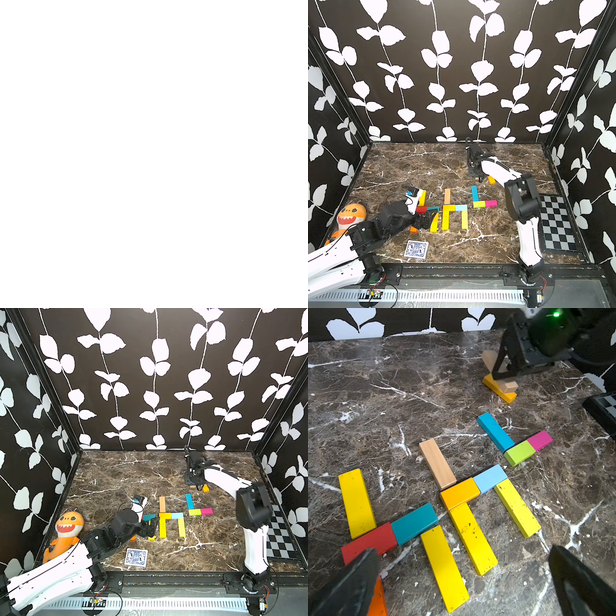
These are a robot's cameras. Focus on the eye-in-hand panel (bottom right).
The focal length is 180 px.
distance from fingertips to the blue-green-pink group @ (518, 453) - 28cm
